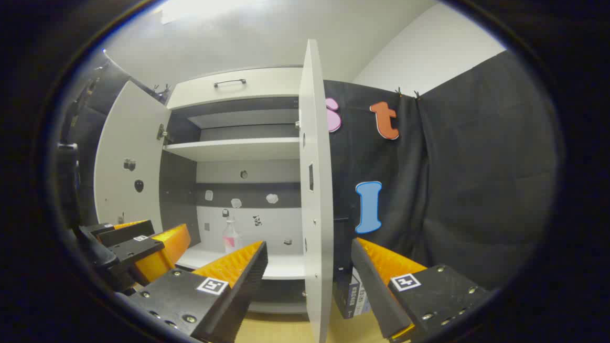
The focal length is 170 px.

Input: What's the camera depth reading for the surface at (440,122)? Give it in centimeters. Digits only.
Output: 68.0
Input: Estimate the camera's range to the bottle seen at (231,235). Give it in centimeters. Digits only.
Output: 51.9
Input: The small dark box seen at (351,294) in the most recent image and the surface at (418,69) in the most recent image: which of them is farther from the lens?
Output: surface at (418,69) in the most recent image
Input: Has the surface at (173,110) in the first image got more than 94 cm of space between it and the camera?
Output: nope
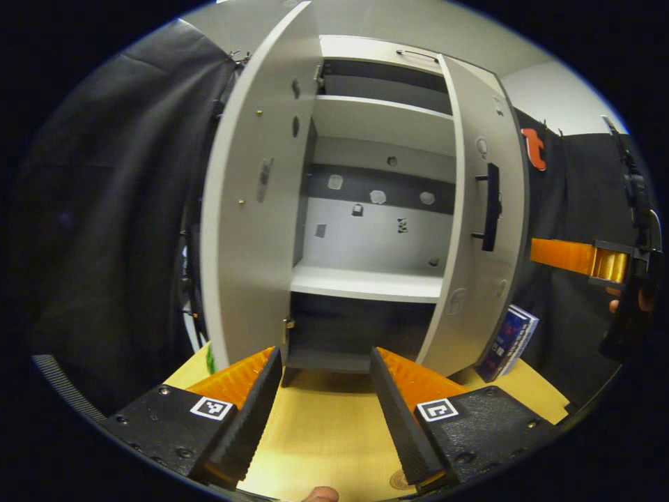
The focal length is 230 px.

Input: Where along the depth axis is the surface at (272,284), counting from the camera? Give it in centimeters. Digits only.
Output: 27.6
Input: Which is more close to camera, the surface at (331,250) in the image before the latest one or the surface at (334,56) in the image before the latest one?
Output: surface at (331,250) in the image before the latest one
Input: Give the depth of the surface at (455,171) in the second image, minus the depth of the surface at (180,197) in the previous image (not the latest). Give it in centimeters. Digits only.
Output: 8.1
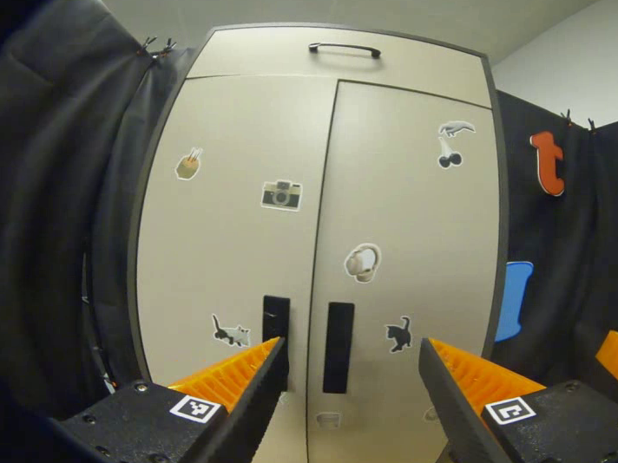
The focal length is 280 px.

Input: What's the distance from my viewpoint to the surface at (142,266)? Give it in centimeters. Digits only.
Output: 29.2
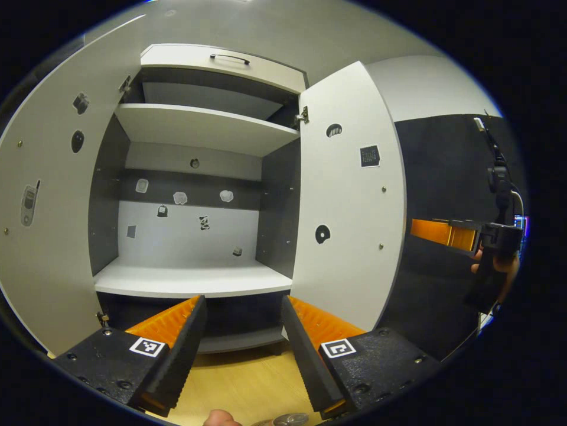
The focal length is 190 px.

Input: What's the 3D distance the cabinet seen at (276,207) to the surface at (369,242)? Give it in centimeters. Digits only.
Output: 34.3
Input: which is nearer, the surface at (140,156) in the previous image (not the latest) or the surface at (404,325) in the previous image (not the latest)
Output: surface at (404,325) in the previous image (not the latest)
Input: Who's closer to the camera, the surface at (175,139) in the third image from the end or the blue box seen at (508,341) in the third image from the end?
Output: blue box seen at (508,341) in the third image from the end
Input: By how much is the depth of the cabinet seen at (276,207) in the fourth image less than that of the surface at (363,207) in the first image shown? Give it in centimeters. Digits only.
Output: 22.1
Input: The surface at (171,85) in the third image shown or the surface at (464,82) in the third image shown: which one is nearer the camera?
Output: surface at (464,82) in the third image shown
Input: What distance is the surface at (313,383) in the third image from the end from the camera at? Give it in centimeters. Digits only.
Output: 47.9
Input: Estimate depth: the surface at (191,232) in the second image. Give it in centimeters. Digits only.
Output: 62.3
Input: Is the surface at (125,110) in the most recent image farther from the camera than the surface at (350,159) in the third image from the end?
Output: nope
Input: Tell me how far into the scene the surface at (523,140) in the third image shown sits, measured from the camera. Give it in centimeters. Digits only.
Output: 62.9
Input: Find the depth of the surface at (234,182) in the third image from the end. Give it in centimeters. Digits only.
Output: 13.9
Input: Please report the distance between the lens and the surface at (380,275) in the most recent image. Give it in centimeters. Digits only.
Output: 24.7
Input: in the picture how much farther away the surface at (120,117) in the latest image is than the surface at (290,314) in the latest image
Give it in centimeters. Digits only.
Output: 16.3
